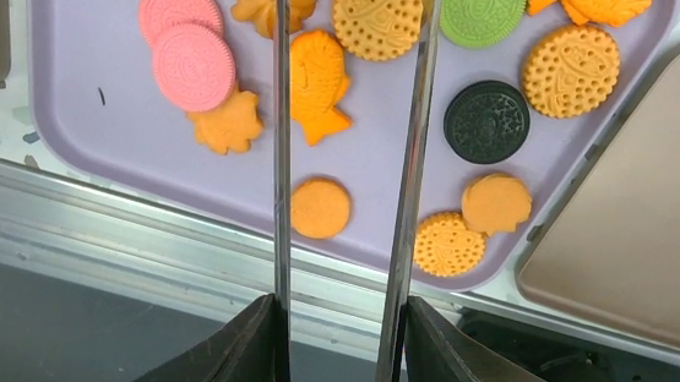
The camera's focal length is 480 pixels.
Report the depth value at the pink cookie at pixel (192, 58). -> approximately 24.8 cm
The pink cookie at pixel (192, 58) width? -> approximately 4.4 cm
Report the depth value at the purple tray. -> approximately 29.6 cm
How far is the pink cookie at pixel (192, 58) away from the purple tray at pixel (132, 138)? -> approximately 7.7 cm
